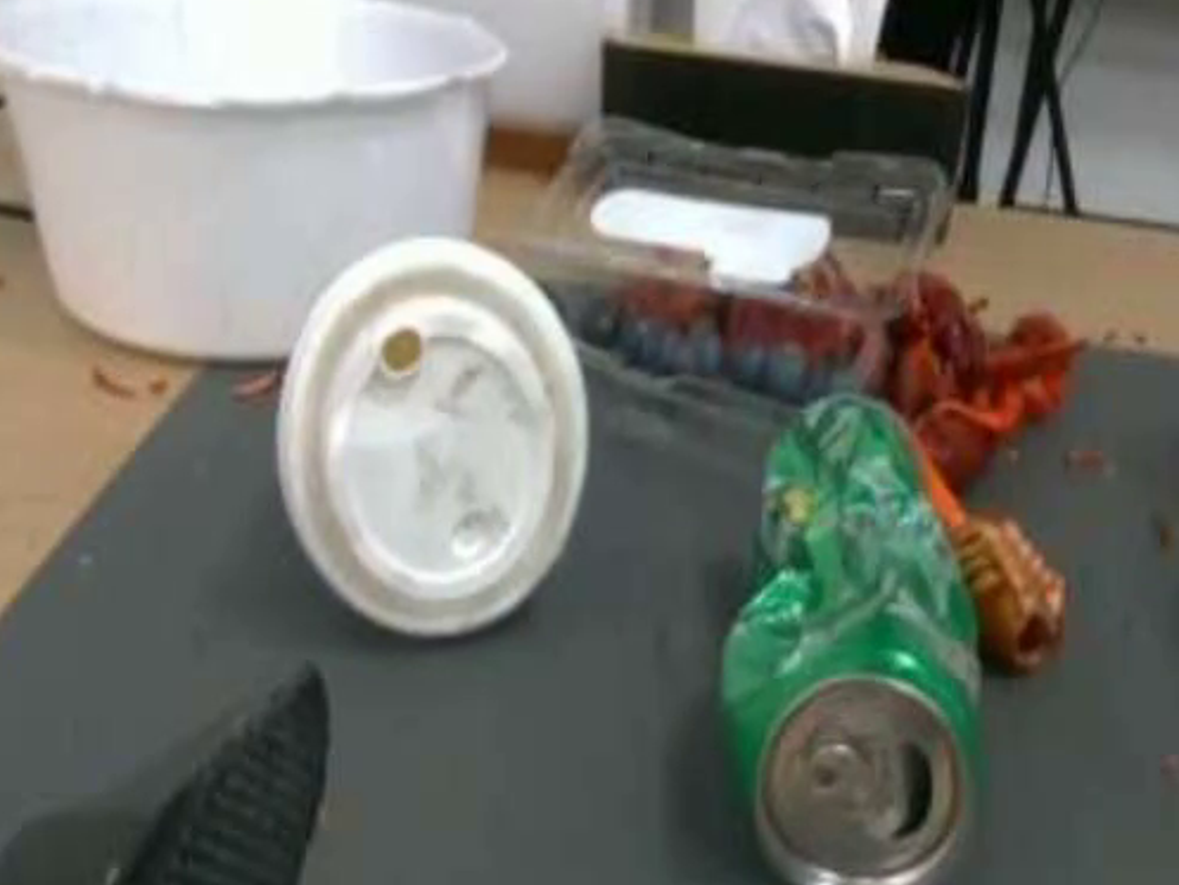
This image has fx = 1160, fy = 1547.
Q: How far is the can at [850, 667] from where the picture was taken?
A: It's about 27.3 cm away.
Q: Compared to 20 cm, is the white lid at [432, 406] wider?
A: No
Q: what's the real distance the white lid at [432, 406] to the can at [850, 667]
A: About 14.0 cm.
